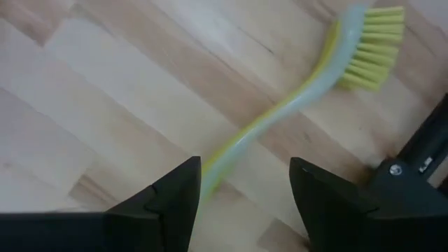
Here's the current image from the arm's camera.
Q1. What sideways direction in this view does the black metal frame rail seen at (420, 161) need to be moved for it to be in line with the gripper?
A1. left

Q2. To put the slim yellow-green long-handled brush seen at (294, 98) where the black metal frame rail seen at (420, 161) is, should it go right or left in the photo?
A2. right

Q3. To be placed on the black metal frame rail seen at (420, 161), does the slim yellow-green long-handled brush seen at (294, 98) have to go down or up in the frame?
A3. down

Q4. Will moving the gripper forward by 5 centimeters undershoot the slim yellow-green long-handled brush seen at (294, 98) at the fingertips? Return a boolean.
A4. true

